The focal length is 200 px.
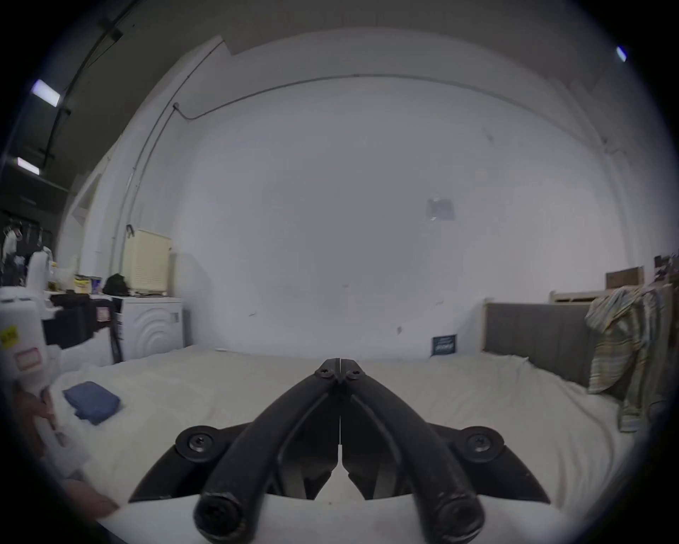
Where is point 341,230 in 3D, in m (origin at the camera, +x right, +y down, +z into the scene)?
(0.011, -0.277, 1.309)

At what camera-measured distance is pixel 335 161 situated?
1381 mm

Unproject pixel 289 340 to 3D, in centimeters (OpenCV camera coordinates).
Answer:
(-33.0, 44.5, 124.9)

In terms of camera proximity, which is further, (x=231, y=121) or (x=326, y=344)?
(x=231, y=121)

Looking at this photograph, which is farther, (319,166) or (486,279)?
(319,166)

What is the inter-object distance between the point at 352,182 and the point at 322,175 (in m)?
0.237

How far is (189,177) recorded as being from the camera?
156.2 centimetres

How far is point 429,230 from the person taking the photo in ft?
4.092

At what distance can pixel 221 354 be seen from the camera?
1.059 m

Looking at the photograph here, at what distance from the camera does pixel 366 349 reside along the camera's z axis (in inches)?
46.94

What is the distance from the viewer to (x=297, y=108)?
1520 mm

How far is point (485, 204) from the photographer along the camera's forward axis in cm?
122.0

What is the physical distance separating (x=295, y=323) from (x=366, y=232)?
29.47 inches

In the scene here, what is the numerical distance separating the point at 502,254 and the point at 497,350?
0.724 meters

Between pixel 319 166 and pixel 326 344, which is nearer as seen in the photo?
pixel 326 344

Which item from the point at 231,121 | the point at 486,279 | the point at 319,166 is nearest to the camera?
the point at 486,279

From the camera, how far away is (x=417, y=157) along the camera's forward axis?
1.316 m

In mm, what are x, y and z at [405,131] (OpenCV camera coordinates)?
(551, -1176, 1354)

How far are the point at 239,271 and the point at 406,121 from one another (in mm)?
1850

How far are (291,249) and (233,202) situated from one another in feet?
2.262

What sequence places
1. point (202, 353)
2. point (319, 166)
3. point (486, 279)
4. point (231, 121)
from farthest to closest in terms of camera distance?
point (231, 121)
point (319, 166)
point (486, 279)
point (202, 353)

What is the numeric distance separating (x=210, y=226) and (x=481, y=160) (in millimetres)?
2361

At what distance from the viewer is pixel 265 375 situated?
83.3 cm
